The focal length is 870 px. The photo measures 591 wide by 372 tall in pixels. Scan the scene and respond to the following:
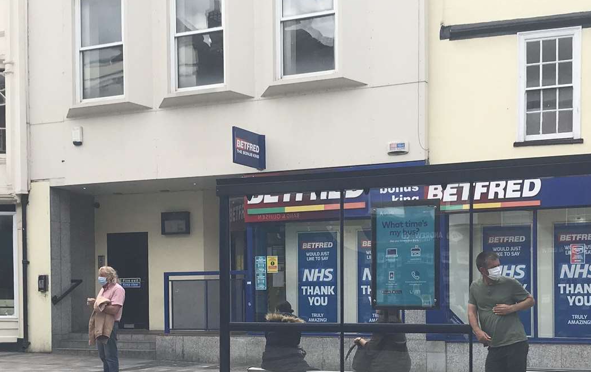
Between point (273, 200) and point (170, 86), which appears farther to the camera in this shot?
point (170, 86)

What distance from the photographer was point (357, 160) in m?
14.9

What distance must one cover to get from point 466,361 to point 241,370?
11.5 ft

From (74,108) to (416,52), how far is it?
6882mm

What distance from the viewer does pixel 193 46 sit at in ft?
53.7

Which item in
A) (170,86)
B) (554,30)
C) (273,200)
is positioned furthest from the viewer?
(170,86)

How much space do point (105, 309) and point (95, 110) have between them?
21.0 feet

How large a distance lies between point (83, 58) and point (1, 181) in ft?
10.1

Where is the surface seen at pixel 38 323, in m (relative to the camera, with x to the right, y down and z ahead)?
(-5.27, 2.82, 17.51)

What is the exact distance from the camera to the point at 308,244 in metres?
9.89

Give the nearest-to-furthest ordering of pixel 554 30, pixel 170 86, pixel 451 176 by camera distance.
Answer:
pixel 451 176 → pixel 554 30 → pixel 170 86

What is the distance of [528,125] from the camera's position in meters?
13.9

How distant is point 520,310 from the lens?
829 cm

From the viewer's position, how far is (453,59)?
14378mm

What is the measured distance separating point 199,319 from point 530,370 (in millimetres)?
5985

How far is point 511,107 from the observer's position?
45.6 feet

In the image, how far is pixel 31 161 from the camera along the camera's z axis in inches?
698

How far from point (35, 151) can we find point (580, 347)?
36.4 ft

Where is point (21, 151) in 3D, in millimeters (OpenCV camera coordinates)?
(-5609, -714, 17608)

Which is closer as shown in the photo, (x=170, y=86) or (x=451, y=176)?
(x=451, y=176)

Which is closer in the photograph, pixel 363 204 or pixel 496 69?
pixel 363 204

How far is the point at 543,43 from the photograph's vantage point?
13.8 metres

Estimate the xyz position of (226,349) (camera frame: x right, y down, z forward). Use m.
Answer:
(-0.79, 1.90, 10.01)
